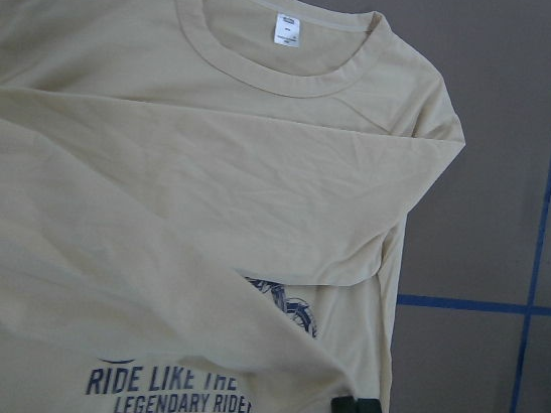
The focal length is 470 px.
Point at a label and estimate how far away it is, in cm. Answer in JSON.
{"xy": [287, 25], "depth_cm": 38.2}
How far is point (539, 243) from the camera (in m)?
0.545
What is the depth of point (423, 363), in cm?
46.2
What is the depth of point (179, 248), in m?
0.226
